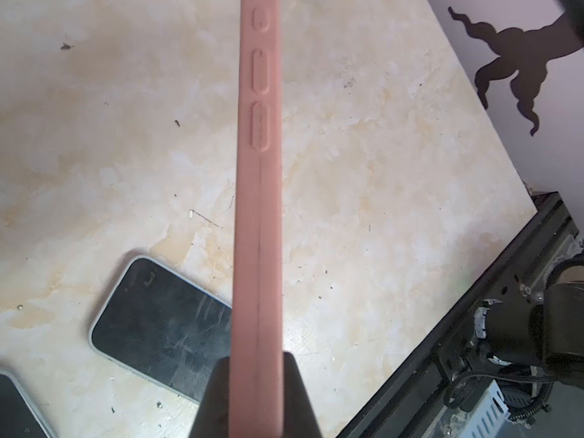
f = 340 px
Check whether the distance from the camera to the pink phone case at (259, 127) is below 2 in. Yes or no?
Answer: no
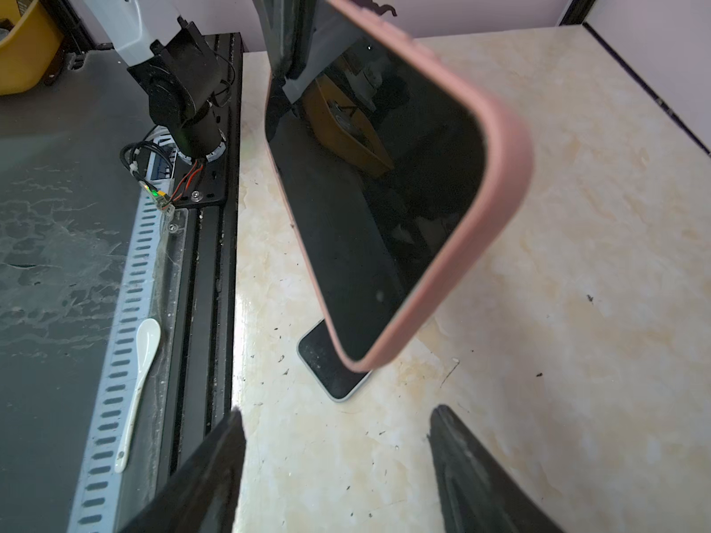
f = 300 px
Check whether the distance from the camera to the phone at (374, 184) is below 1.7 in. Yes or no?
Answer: no
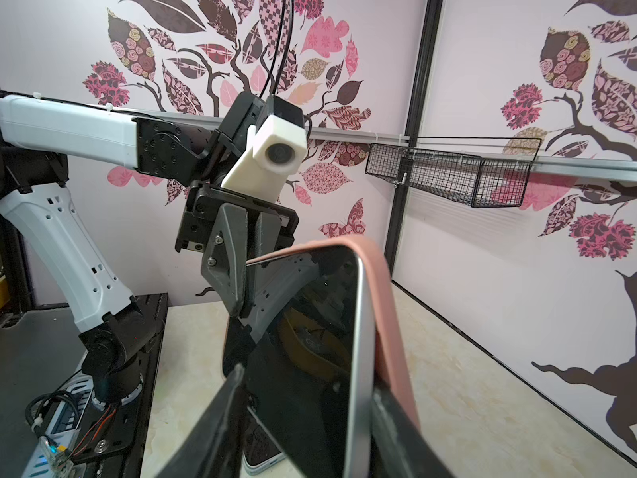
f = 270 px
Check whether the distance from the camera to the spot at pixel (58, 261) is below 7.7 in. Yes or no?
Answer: no
